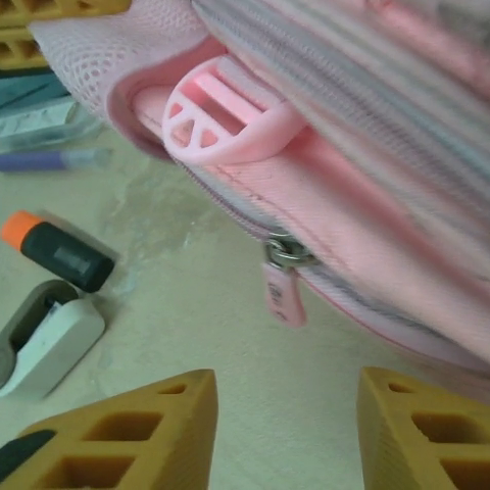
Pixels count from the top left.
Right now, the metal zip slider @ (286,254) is 3.1 cm from the gripper tips.
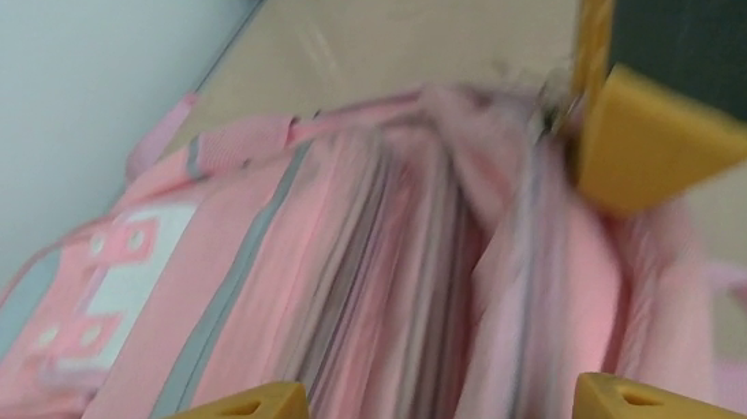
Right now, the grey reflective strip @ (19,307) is 36.1 cm from the gripper tips.
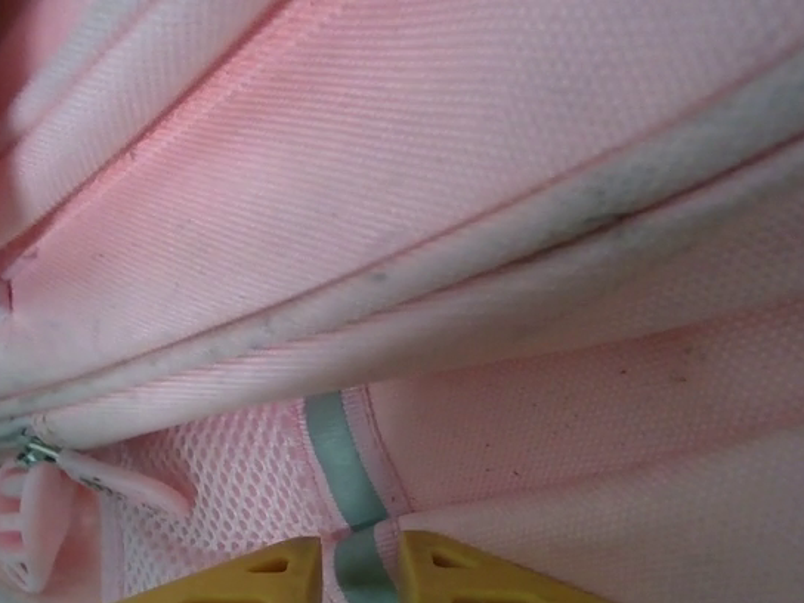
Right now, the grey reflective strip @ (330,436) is 2.1 cm from the gripper tips.
